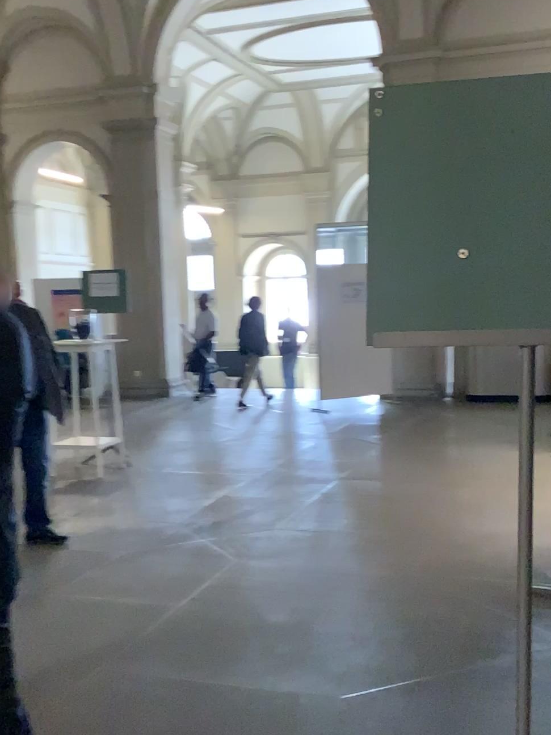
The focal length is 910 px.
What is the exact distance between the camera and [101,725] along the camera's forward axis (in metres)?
3.12

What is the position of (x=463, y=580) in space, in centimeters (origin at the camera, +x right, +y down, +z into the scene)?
(96, 109, 461)

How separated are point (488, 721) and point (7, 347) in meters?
2.18

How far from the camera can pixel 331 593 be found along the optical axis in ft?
14.8

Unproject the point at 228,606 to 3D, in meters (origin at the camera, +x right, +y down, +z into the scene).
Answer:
(-0.23, 1.17, 4.37)

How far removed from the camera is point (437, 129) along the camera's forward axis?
1.43m

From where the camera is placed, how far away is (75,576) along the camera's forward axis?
15.8 ft

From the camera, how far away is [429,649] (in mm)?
3756

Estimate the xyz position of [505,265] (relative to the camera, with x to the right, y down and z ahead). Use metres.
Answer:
(0.35, -0.15, 1.40)

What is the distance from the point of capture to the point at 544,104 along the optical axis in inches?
54.2

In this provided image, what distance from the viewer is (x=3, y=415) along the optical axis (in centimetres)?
192

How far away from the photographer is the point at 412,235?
1.43 m

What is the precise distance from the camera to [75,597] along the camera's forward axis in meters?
4.49
